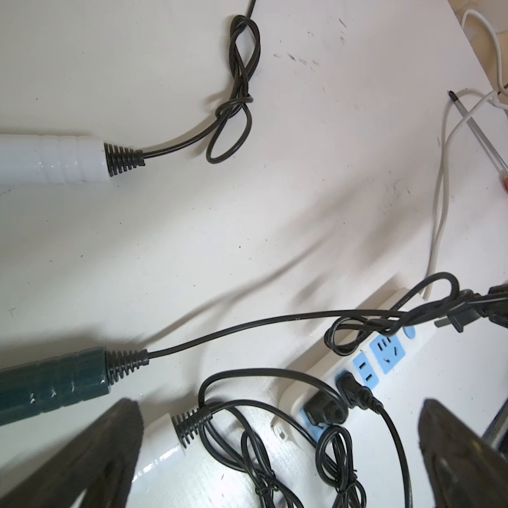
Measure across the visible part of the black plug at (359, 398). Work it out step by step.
Real size ≈ 3.8 cm
Opposite edges: (338, 377), (371, 410)
Size in pixels = sqrt((371 - 338)^2 + (410 - 377)^2) = 47 px
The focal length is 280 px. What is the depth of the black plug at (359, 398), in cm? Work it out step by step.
Distance = focal length * real size / size in pixels = 280 * 3.8 / 47 = 22.6 cm
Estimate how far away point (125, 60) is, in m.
0.263
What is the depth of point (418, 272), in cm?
34.9
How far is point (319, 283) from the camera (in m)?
0.299
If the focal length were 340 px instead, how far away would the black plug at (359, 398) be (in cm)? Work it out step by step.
Distance = focal length * real size / size in pixels = 340 * 3.8 / 47 = 27.5 cm
